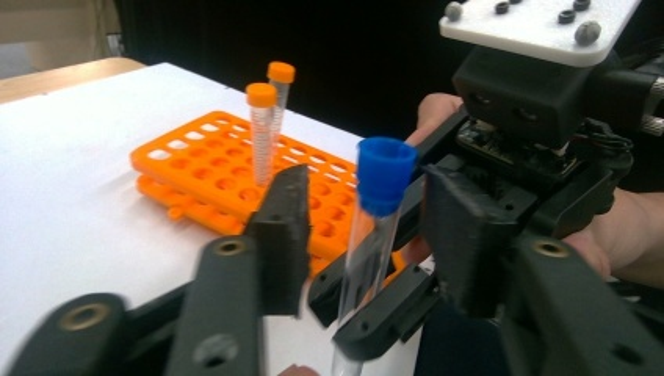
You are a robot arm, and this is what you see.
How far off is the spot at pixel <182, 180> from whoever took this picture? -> 26.9 centimetres
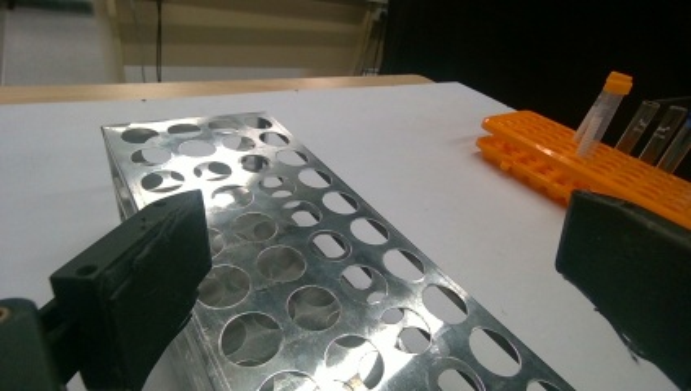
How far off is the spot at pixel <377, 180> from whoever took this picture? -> 35.3 centimetres
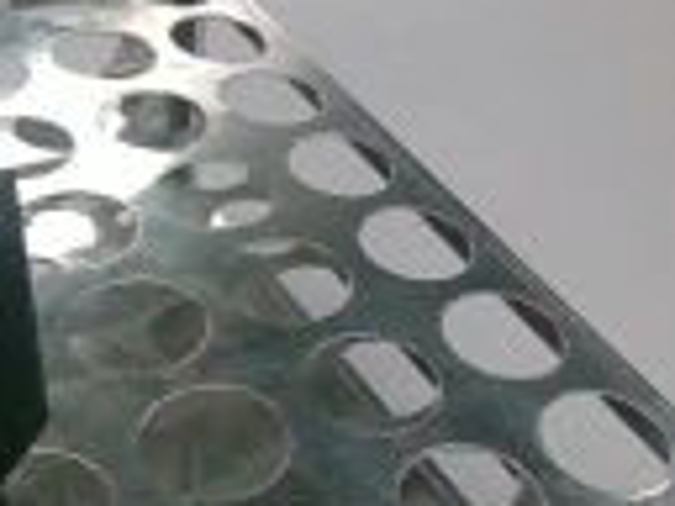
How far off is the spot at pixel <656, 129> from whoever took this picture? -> 37.0 centimetres
